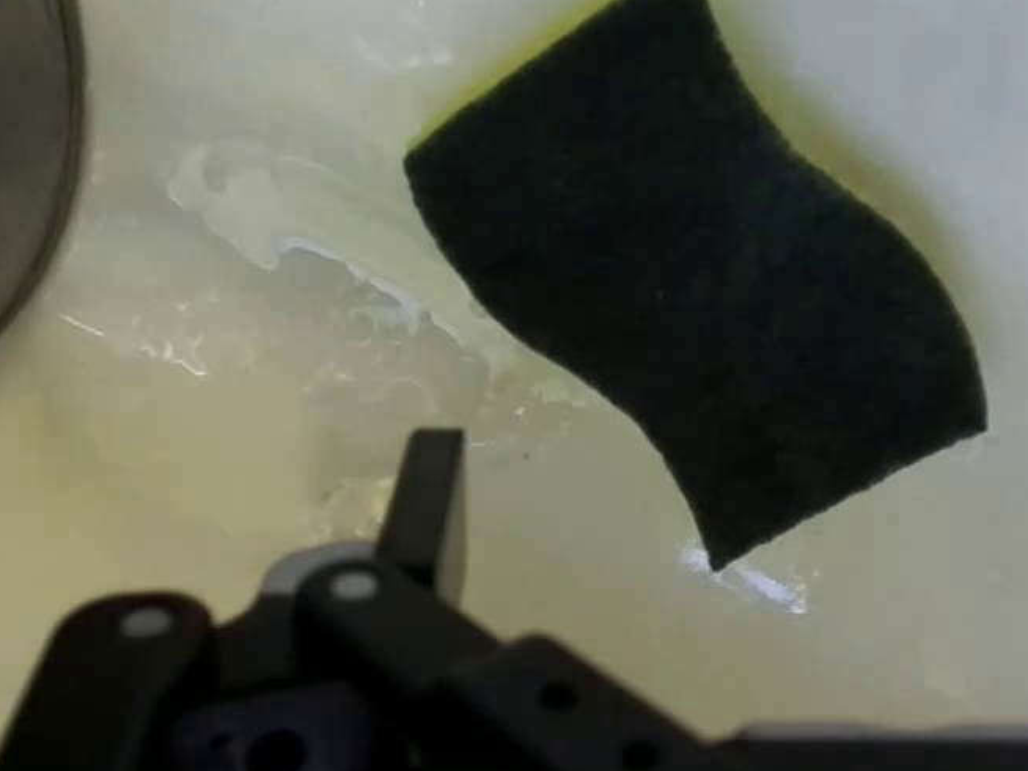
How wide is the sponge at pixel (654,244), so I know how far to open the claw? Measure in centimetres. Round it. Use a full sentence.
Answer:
The estimated width of the sponge at pixel (654,244) is 7 centimetres.
